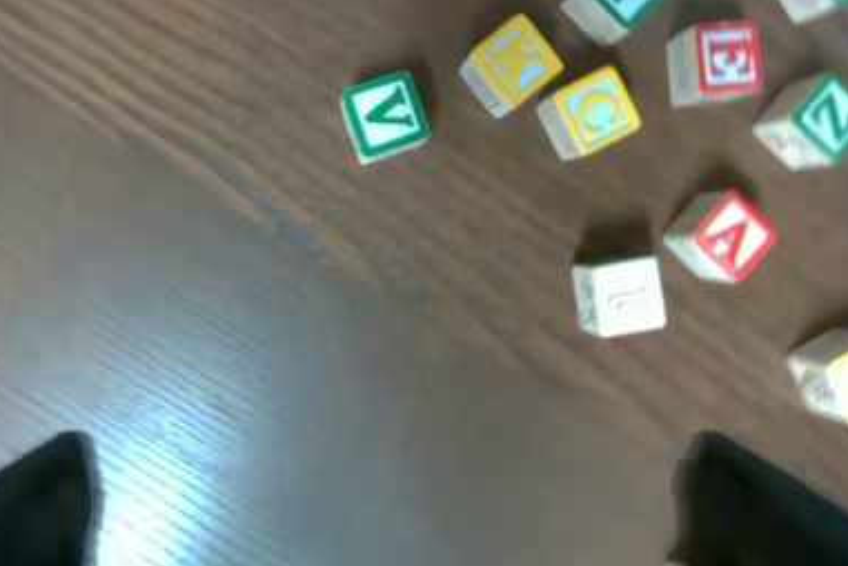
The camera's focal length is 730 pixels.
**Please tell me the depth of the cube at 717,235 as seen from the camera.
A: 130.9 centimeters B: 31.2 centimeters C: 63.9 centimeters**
B

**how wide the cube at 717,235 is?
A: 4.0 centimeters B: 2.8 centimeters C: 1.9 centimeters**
A

